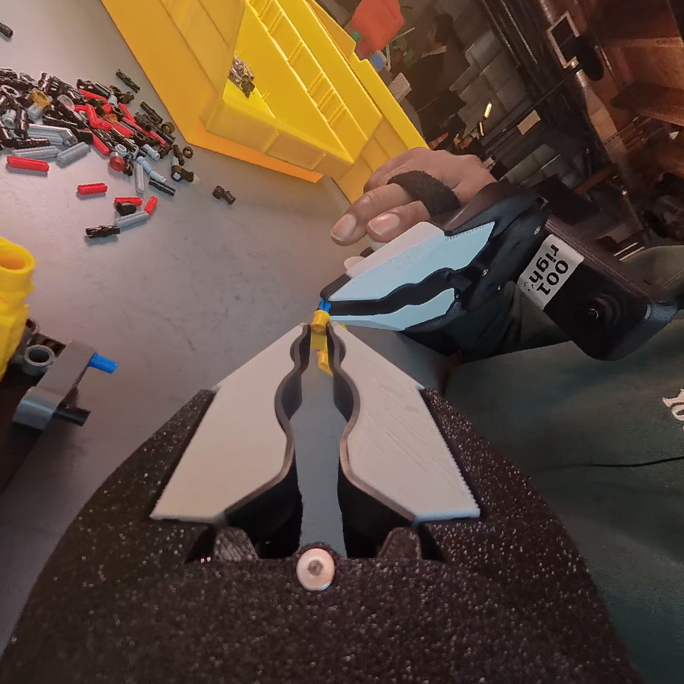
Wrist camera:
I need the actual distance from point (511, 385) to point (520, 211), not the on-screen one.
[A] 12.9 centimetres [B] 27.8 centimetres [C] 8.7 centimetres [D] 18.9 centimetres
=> [D]
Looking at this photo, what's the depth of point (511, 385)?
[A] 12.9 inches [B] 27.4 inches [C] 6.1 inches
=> [A]
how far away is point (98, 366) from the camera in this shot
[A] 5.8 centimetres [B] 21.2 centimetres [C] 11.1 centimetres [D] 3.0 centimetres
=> [C]
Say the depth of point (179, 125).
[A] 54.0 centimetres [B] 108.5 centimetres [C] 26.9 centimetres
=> [C]
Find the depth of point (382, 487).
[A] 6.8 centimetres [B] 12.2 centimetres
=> [A]
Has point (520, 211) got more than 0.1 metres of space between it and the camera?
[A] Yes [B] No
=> [A]
